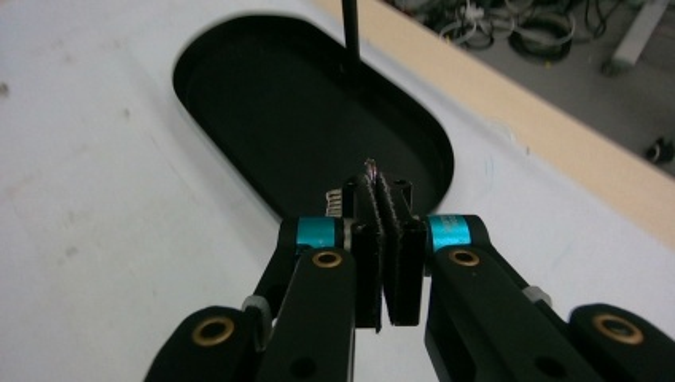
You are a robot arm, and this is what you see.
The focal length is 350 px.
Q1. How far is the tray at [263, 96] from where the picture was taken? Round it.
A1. The distance between the lens and the tray at [263, 96] is 34 cm.

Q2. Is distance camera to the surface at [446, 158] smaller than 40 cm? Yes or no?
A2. Yes

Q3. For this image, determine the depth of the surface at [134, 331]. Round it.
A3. The distance from the camera to the surface at [134, 331] comes out to 24 cm.

